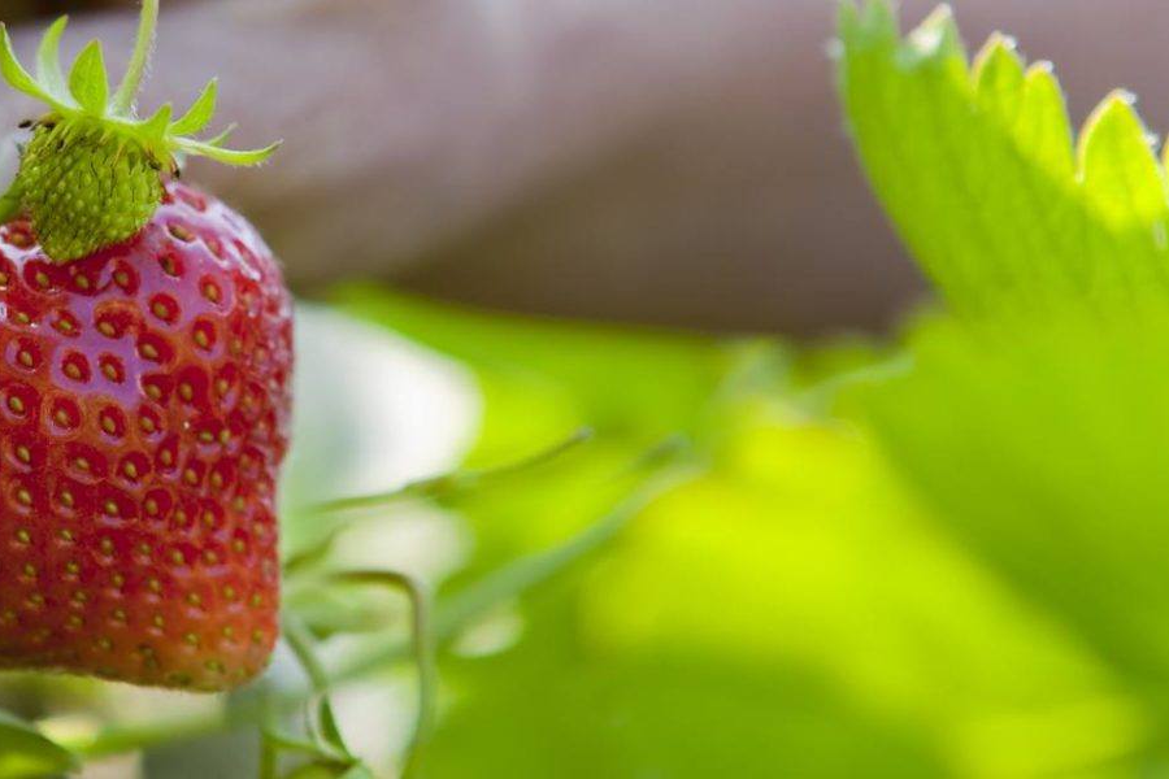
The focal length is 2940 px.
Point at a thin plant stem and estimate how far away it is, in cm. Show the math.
Pixel: (438, 623)
Edges: (79, 753), (687, 478)
Size in the image = √((687 - 79)² + (753 - 478)²) = 667 px
Actual size ≈ 6.3 cm
Distance = focal length · actual size / size in the image = 2940 · 6.3 / 667 = 27.8 cm
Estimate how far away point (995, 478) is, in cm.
21.4
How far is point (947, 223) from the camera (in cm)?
24.6
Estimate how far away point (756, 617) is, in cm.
21.1
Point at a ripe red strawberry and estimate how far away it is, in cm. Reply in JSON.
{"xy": [77, 455], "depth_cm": 22.5}
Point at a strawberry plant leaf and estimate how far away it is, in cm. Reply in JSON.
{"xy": [1126, 496], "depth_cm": 21.2}
